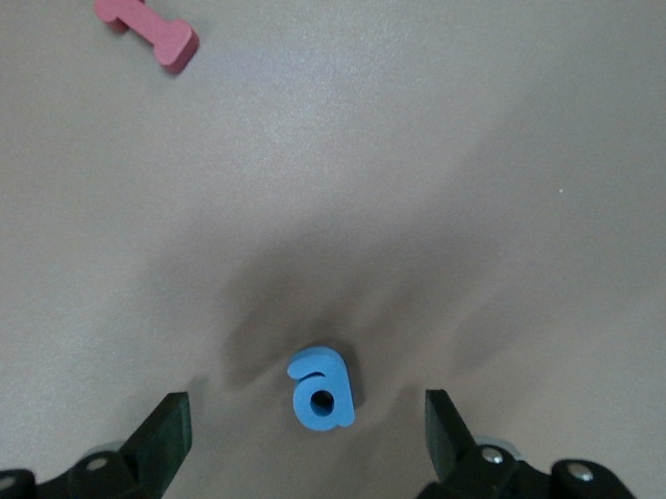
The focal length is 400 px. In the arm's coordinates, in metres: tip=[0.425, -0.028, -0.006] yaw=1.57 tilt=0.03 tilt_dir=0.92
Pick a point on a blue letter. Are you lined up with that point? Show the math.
Blue letter: pixel (324, 390)
Spot straight below the gripper: (308, 397)
Error right in the picture: about 0.006 m
Error up in the picture: about 0.001 m
Picture right, in the arm's axes = (cos(yaw), sin(yaw)) = (cos(1.57), sin(1.57)) = (0.001, 1.000)
Picture up, in the arm's axes = (-sin(yaw), cos(yaw)) = (-1.000, 0.001)
Move = error right * picture right + error up * picture up = 0.006 * (0.001, 1.000) + 0.001 * (-1.000, 0.001) = (-0.001, 0.006) m
Goal = tip + move = (0.425, -0.028) + (-0.001, 0.006) = (0.424, -0.022) m
Length of the move = sqrt((-0.001)^2 + 0.006^2) = 0.006 m
Lined up (within 0.02 m)? 0.006 < 0.02, so yes
